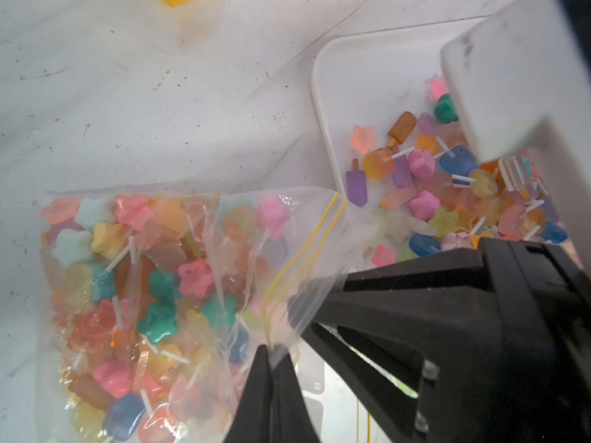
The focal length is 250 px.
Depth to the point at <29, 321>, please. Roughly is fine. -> 15 cm
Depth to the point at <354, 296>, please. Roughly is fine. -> 10 cm
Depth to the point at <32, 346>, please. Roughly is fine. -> 14 cm
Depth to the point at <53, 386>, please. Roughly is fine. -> 14 cm
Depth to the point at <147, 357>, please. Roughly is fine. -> 15 cm
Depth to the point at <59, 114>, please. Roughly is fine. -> 16 cm
